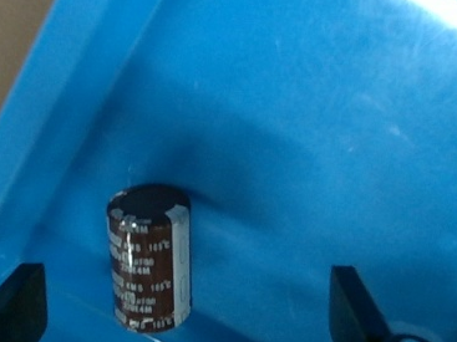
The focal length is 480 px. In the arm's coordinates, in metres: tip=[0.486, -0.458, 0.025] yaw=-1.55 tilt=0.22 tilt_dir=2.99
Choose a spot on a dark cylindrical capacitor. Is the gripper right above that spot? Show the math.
Dark cylindrical capacitor: pixel (146, 215)
Spot straight below the gripper: (189, 277)
Offset right in the image ≈ -0.013 m
Offset up in the image ≈ 0.026 m
Image right, in the arm's axes = (cos(yaw), sin(yaw)) = (cos(-1.55), sin(-1.55)) = (0.021, -1.000)
Image up, in the arm's axes = (-sin(yaw), cos(yaw)) = (1.000, 0.021)
Move = offset right * image right + offset up * image up = -0.013 * (0.021, -1.000) + 0.026 * (1.000, 0.021) = (0.026, 0.014) m
Target = tip + move = (0.486, -0.458) + (0.026, 0.014) = (0.512, -0.444) m
Distance to move = sqrt(0.026^2 + 0.014^2) = 0.030 m
Lined up (within 0.02 m)? 0.030 >= 0.02, so no
